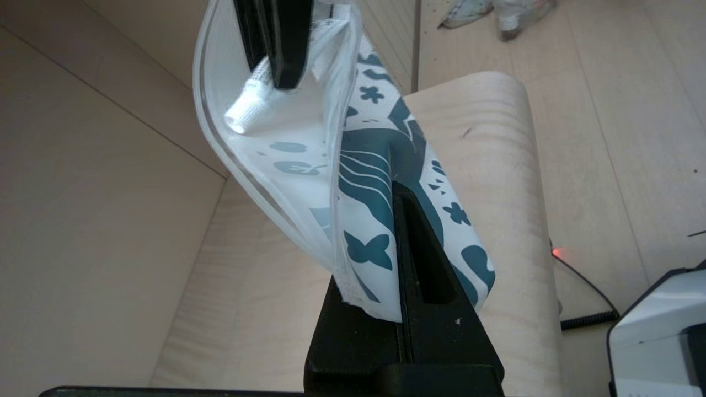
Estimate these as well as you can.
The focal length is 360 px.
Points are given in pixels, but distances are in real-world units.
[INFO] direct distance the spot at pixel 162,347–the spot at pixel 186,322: 3.7 cm
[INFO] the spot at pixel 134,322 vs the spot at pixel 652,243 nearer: the spot at pixel 134,322
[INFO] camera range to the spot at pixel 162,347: 38.5 cm
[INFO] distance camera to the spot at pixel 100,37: 38.8 cm
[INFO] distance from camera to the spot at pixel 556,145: 110.3 cm
